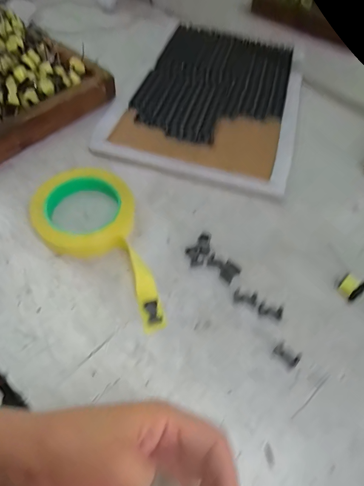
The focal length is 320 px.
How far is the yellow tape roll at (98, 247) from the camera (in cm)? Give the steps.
Endpoints: (28, 205), (164, 322)
True size: about 18.9 cm
Size in pixels = sqrt((164 - 28)^2 + (322 - 205)^2) = 179 px
Depth = focal length * true size / size in pixels = 320 * 18.9 / 179 = 33.8 cm
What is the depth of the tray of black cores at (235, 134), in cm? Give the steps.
Endpoints: (96, 126), (289, 172)
True size: about 30.9 cm
Size in pixels = sqrt((289 - 96)^2 + (172 - 126)^2) = 198 px
Depth = focal length * true size / size in pixels = 320 * 30.9 / 198 = 49.9 cm
